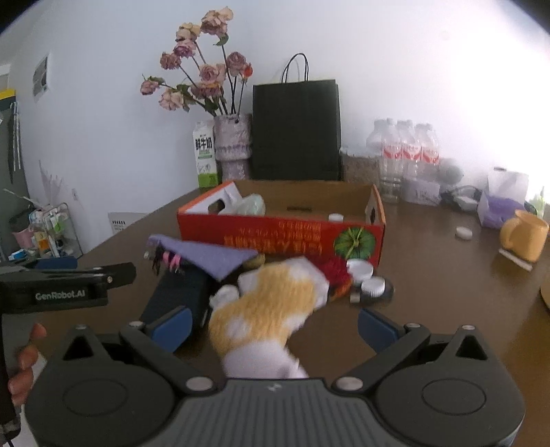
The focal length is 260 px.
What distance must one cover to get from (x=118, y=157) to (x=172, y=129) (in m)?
0.393

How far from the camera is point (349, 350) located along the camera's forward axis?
23.5 centimetres

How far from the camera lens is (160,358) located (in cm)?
6.4

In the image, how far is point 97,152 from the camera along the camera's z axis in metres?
1.081

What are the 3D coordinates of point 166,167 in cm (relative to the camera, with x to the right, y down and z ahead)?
(-46.9, -34.8, 99.5)

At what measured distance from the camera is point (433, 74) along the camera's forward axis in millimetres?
532

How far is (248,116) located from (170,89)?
0.261m

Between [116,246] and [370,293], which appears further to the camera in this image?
[116,246]

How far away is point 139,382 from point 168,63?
33.29 inches

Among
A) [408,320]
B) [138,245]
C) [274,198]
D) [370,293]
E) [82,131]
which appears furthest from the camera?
[82,131]

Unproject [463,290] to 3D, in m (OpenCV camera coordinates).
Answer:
(0.269, 0.060, 0.291)

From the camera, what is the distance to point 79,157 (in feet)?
3.747

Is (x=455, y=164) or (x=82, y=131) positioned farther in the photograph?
(x=82, y=131)

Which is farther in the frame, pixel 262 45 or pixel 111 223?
pixel 111 223

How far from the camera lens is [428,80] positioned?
549 mm

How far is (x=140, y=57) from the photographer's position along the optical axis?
0.773 meters

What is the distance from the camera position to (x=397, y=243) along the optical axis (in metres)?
0.423

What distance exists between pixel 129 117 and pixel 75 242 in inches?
45.95

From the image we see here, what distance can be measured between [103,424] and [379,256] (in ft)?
1.176

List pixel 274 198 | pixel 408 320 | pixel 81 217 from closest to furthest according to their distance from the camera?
1. pixel 408 320
2. pixel 274 198
3. pixel 81 217

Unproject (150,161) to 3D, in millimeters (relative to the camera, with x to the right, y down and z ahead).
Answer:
(-561, -390, 1008)

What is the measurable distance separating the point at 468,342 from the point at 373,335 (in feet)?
0.156

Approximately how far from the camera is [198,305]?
0.273 metres
